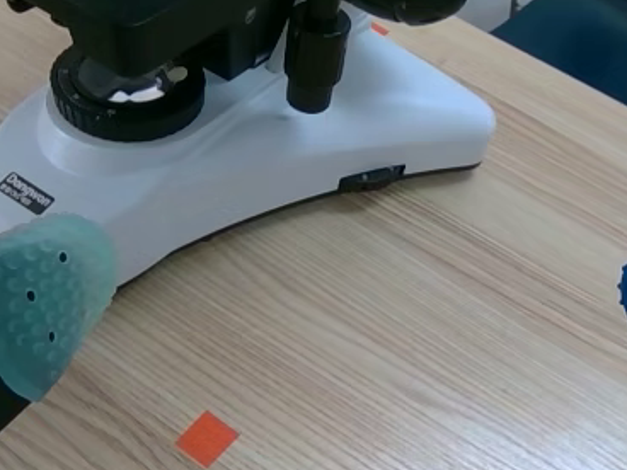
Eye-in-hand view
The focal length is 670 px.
How far back from the lens is the spot at x=583, y=160?
Options: 1.612 metres | 0.449 metres | 0.851 metres | 0.237 metres
Answer: 0.449 metres
Estimate the distance between the camera and the spot at x=195, y=126.
Options: 1.028 metres | 1.861 metres | 0.568 metres | 0.314 metres
Answer: 0.314 metres
what depth is the spot at x=297, y=431 at
Options: 0.581 metres | 2.121 metres | 0.304 metres | 1.110 metres
Answer: 0.304 metres
Camera-to-spot at x=334, y=360 range?
Options: 0.329 metres | 0.159 metres
Answer: 0.329 metres
So which is further, the spot at x=554, y=303 or the spot at x=454, y=63?
Options: the spot at x=554, y=303 | the spot at x=454, y=63
Answer: the spot at x=454, y=63
What distance is the spot at x=150, y=322 from the camera at?
Options: 0.693 metres | 0.332 metres | 0.479 metres
Answer: 0.332 metres
I want to know how far the spot at x=195, y=126 is from the spot at x=334, y=360.
Options: 0.128 metres | 0.061 metres
Answer: 0.128 metres
Between the spot at x=150, y=322 and the spot at x=554, y=303, how far is it?
Options: 0.217 metres | 0.476 metres | 2.295 metres | 1.045 metres
Answer: 0.217 metres
